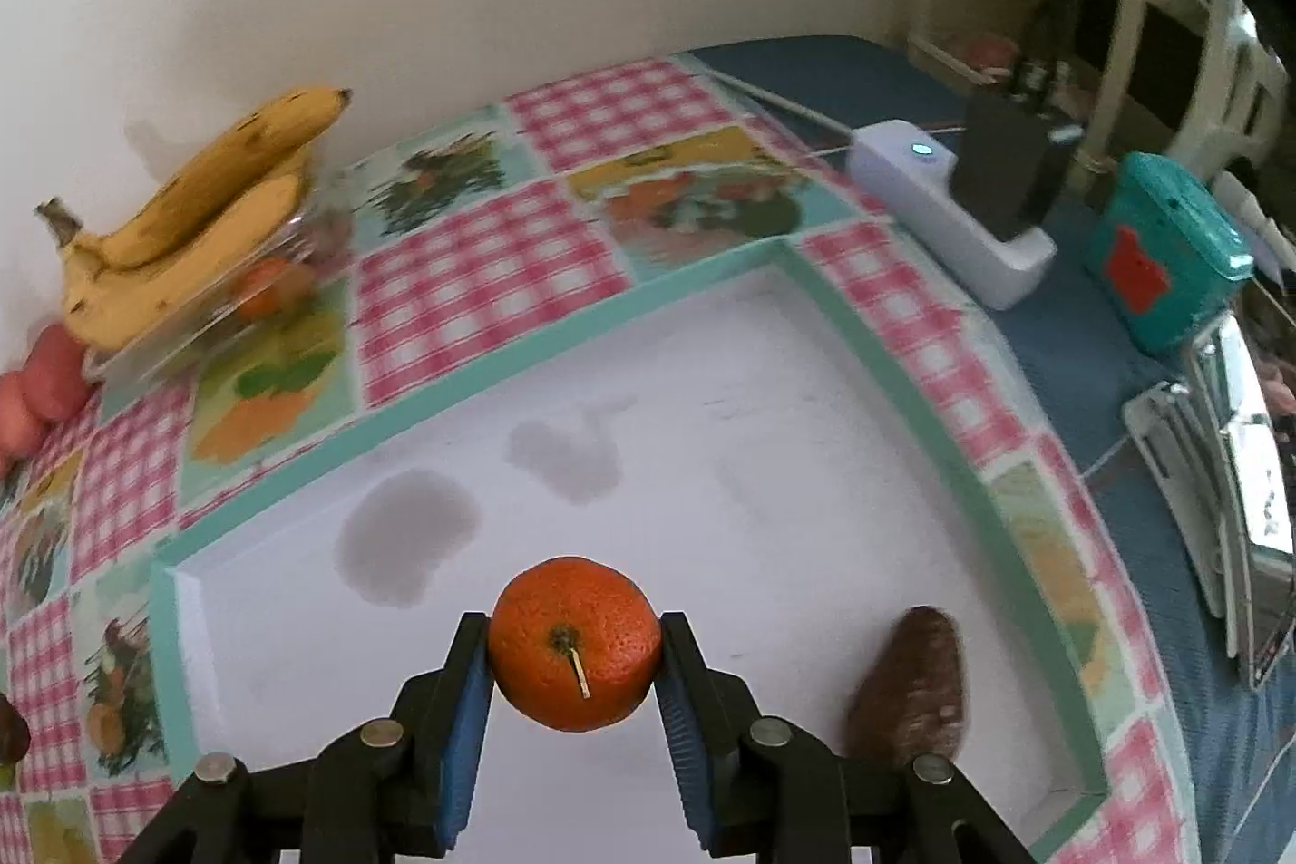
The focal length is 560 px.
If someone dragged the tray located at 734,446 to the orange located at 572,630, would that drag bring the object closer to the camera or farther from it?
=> closer
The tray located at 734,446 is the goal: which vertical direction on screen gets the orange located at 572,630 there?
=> up
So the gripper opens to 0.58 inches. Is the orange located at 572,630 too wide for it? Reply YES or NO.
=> YES
